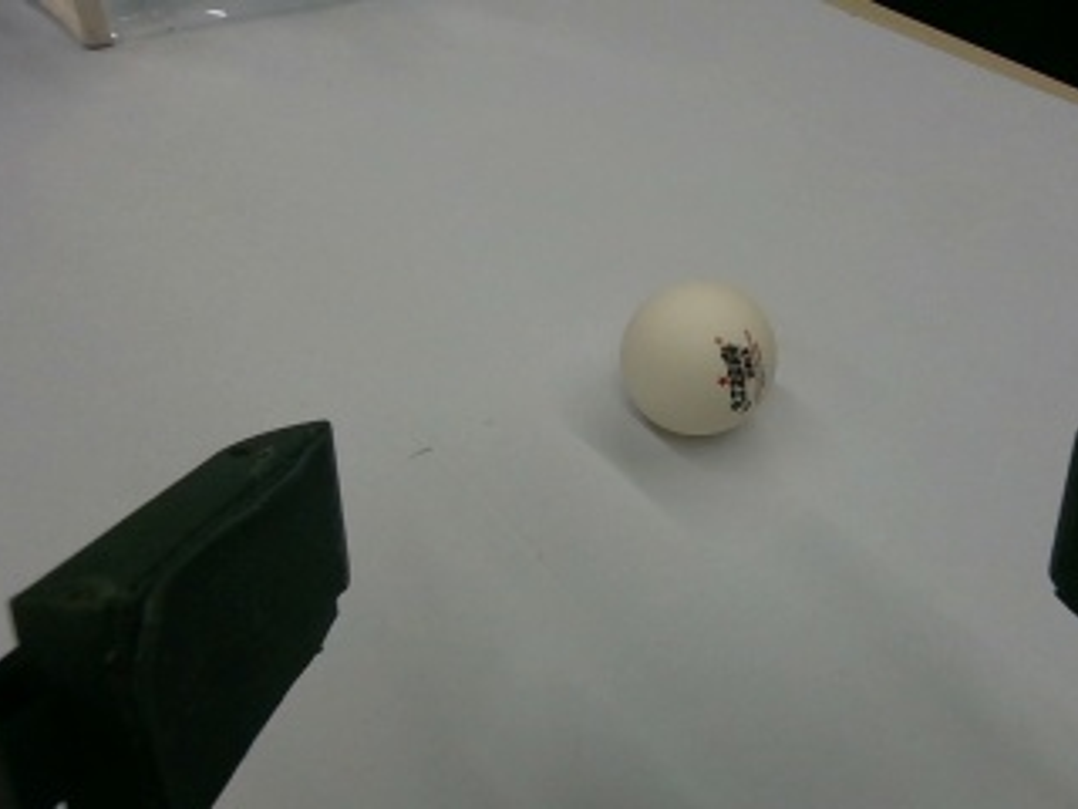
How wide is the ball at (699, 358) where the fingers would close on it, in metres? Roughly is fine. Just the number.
0.04
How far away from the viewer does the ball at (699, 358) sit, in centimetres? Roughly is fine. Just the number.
17
